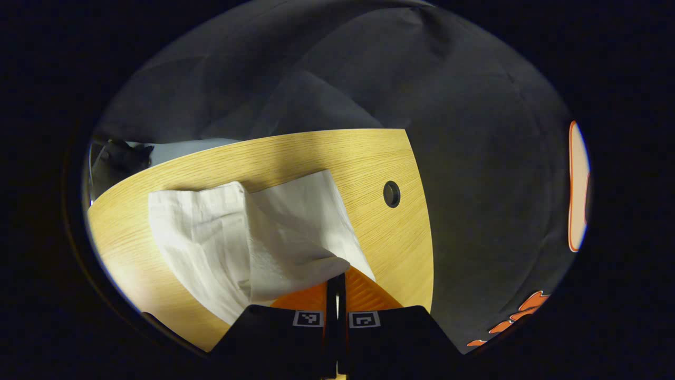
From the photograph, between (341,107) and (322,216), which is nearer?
(322,216)

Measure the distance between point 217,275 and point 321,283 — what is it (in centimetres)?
13.4

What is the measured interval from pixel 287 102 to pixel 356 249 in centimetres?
44.9

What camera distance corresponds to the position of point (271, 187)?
20.1 cm

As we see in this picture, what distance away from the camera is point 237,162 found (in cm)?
17.9

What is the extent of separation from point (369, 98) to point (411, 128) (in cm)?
13.6

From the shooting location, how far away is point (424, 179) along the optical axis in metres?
0.400

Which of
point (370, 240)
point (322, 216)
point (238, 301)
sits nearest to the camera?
point (238, 301)

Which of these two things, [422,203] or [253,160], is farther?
[422,203]

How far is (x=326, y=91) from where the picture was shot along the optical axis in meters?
0.347

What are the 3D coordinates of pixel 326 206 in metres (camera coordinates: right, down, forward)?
(-0.016, 0.022, 0.239)

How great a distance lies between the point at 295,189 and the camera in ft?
0.715

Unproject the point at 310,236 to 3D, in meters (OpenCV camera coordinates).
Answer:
(-0.036, 0.066, 0.220)

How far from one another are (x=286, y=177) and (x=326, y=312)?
185 mm

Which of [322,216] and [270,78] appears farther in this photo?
[270,78]

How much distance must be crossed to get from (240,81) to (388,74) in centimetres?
37.0

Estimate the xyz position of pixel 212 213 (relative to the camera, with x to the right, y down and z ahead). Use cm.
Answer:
(-13.8, 2.6, 14.9)

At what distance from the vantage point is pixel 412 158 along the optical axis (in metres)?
0.410

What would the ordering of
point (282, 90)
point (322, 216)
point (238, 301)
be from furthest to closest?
point (282, 90) > point (322, 216) > point (238, 301)

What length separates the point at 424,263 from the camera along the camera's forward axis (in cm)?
40.3

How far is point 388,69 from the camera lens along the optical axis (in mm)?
252

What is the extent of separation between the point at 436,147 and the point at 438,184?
103 mm

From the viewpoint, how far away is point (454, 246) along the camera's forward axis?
350mm
